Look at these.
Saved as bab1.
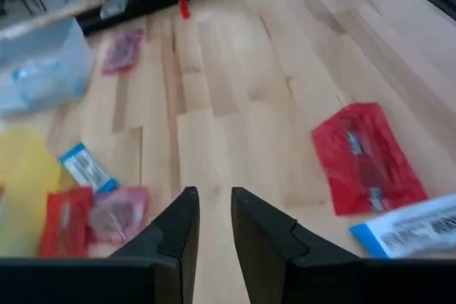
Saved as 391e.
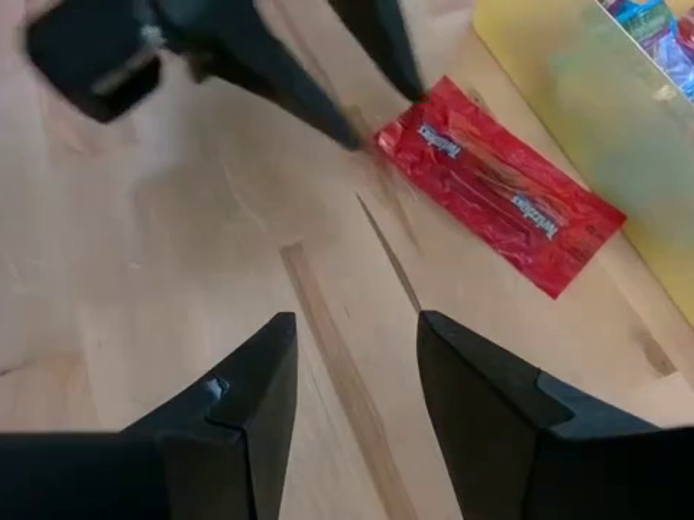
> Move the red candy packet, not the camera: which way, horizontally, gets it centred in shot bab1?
Left
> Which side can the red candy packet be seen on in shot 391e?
Right
